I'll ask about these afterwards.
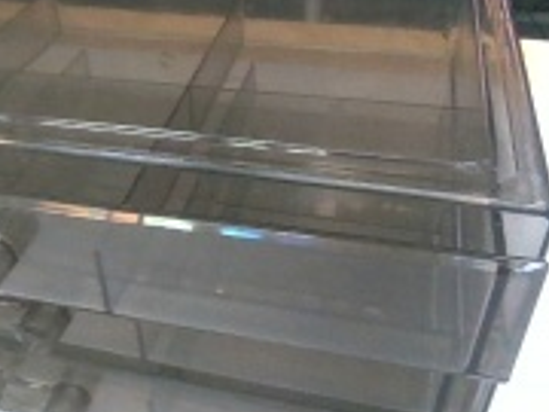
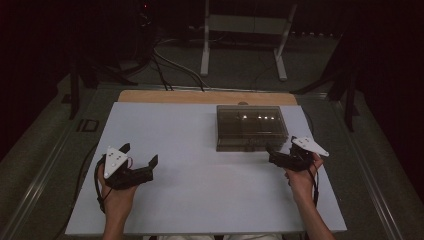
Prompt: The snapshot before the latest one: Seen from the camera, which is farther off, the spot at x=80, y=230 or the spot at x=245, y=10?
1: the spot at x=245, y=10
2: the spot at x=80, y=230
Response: 1

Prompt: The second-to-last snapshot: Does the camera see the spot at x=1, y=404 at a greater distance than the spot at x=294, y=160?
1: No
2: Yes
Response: 2

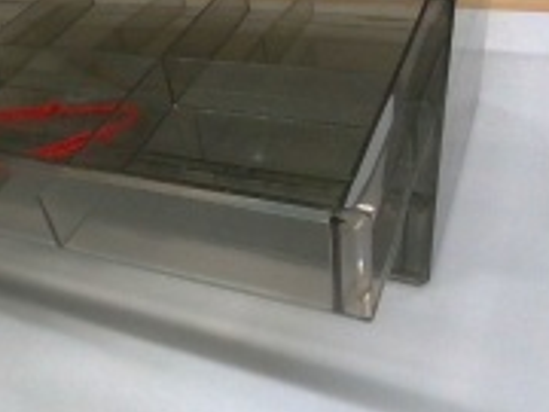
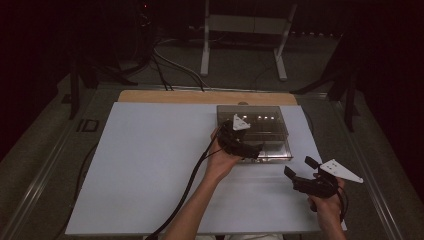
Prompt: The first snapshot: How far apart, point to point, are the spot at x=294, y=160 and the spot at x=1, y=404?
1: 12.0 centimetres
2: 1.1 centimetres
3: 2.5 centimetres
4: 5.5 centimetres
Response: 1

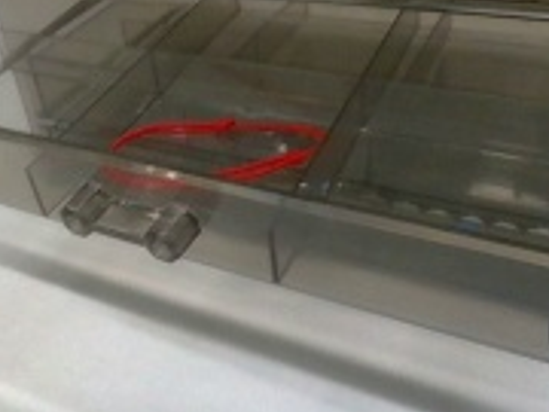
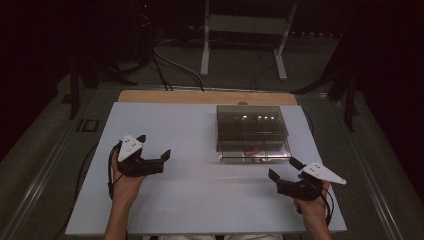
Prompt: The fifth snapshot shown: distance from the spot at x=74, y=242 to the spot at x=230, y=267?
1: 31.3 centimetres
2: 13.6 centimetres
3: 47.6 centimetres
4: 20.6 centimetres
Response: 2

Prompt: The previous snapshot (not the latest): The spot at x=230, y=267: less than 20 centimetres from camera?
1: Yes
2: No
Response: 1

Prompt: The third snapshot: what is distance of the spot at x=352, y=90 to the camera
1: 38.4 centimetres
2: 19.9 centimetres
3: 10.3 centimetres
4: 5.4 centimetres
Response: 2

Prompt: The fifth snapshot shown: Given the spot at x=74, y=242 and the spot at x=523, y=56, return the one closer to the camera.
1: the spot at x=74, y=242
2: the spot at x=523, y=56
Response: 2

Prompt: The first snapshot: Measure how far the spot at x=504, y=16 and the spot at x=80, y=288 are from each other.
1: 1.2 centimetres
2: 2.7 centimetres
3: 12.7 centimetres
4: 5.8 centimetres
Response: 3

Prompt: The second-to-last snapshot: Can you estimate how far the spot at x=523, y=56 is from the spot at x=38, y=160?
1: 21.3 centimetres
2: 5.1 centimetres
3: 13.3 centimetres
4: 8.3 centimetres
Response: 3

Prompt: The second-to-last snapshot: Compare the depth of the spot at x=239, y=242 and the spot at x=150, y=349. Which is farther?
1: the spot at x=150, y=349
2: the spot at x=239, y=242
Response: 1

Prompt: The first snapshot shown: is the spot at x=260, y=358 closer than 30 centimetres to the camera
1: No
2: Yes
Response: 2

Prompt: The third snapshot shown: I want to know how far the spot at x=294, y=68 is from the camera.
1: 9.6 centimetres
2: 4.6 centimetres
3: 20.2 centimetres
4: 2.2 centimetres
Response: 3

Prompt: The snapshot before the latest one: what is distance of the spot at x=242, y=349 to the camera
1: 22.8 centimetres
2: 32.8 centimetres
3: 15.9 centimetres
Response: 1

